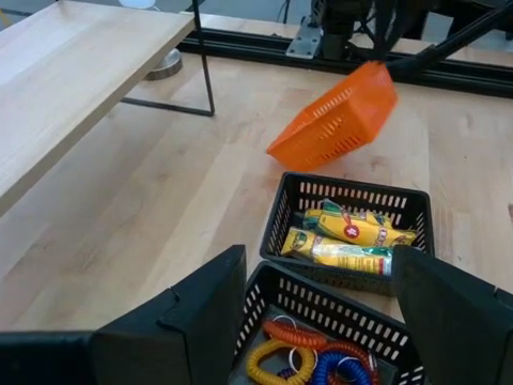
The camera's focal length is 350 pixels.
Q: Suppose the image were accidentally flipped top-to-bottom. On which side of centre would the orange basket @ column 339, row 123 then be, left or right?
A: right
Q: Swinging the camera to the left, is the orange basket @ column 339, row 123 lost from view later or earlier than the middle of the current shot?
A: earlier
